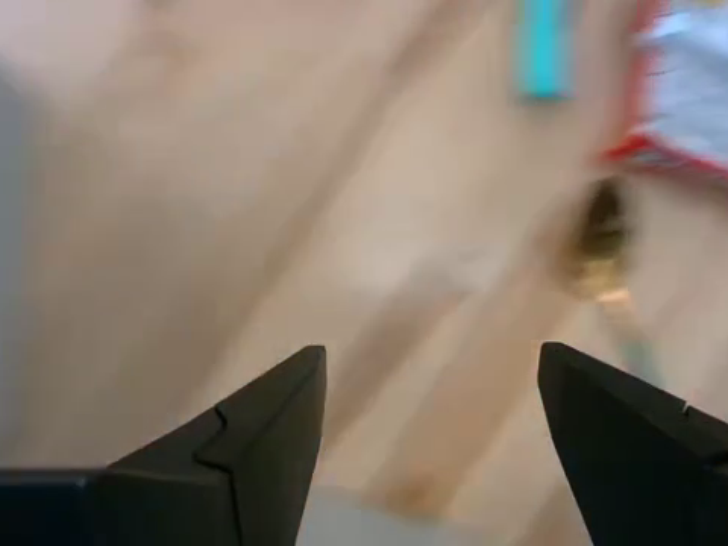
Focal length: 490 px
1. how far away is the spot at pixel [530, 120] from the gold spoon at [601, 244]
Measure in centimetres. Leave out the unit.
7.6
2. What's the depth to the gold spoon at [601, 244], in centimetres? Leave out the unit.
25.6
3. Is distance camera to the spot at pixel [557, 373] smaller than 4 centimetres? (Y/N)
N
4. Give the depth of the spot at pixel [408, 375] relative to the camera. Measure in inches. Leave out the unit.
9.6
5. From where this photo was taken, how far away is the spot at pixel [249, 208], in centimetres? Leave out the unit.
23.6
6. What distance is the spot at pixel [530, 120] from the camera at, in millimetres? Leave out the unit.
252
